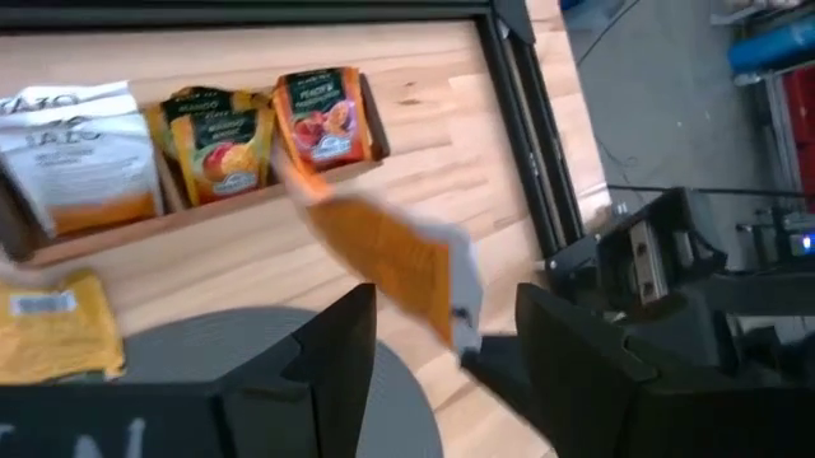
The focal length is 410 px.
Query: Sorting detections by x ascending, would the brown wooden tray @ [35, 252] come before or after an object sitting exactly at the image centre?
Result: Before
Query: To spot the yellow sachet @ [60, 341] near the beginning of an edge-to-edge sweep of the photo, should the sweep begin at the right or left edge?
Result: Left
